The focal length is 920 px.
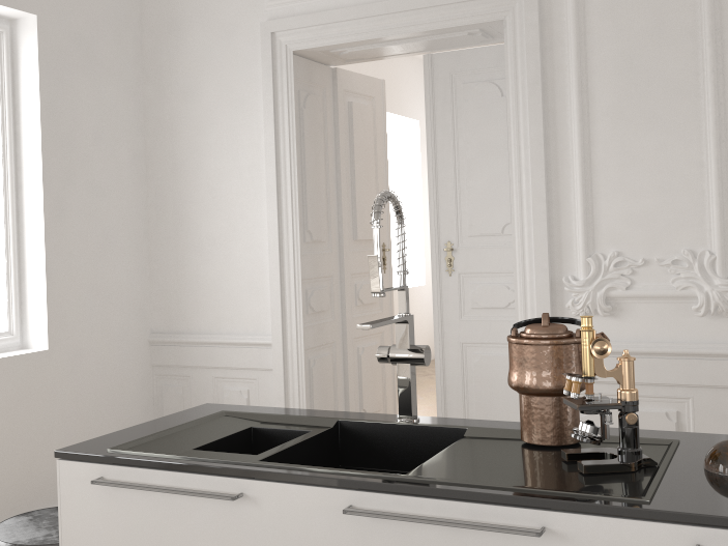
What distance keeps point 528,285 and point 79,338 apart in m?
2.42

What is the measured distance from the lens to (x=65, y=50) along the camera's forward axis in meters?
4.88

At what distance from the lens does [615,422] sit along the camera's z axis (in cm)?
445

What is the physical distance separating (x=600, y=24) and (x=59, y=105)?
282 cm

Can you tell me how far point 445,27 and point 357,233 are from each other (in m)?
1.54

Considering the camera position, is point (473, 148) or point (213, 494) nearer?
point (213, 494)

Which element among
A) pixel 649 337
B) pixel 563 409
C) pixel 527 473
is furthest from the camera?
pixel 649 337

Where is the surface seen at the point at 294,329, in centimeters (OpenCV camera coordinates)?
(-39, 32, 514)

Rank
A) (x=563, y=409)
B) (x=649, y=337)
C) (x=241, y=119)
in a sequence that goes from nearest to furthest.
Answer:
(x=563, y=409) → (x=649, y=337) → (x=241, y=119)

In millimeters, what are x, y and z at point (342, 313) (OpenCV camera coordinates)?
(-137, 248, 5677)

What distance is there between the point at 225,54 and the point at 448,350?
216 centimetres

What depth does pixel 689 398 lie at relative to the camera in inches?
170

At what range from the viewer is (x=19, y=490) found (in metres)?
4.55

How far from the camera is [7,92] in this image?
4695mm

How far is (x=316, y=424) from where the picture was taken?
234cm

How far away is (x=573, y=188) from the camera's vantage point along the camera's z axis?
14.7 feet

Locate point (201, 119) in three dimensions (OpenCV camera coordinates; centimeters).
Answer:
(-96, -91, 534)

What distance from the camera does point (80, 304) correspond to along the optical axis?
4.97 m

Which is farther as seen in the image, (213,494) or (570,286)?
(570,286)

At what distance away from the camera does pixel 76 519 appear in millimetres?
2066

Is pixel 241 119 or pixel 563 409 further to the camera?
pixel 241 119

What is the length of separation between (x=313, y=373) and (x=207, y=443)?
313 cm

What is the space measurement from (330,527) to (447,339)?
11.9 ft
